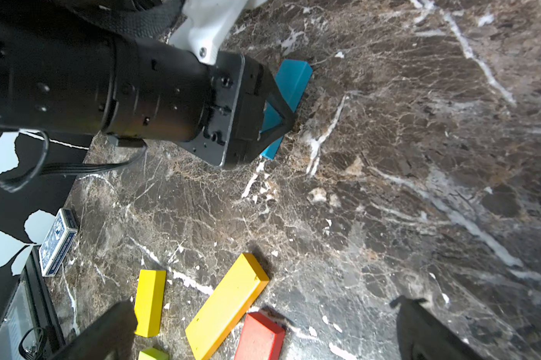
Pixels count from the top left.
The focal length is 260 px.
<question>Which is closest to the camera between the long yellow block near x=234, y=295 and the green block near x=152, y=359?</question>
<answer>The long yellow block.</answer>
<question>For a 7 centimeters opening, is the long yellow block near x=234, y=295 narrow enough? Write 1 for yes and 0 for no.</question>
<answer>1</answer>
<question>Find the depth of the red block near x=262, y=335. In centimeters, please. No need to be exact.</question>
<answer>19 centimeters.</answer>
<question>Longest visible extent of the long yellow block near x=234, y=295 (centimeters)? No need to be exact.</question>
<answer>9 centimeters.</answer>
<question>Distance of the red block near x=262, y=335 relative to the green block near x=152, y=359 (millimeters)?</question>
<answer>134 millimeters.</answer>
